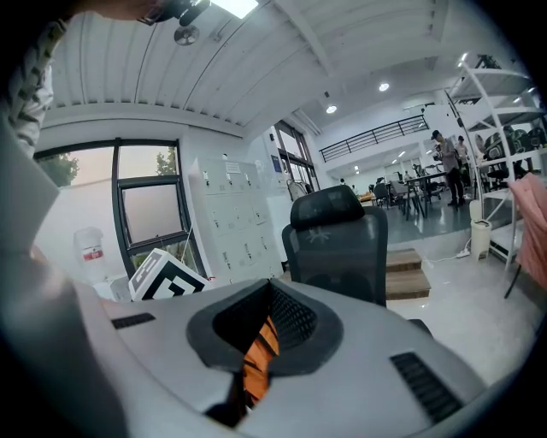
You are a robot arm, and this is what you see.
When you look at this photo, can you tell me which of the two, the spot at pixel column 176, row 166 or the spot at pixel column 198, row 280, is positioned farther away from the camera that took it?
The spot at pixel column 176, row 166.
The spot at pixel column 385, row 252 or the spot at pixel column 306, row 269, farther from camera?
The spot at pixel column 306, row 269.
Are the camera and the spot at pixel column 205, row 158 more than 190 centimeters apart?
No.
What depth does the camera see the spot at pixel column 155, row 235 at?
140.2 centimeters.
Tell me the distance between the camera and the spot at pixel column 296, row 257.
65.8 centimeters.
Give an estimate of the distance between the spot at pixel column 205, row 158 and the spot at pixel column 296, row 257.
136.9 centimeters.
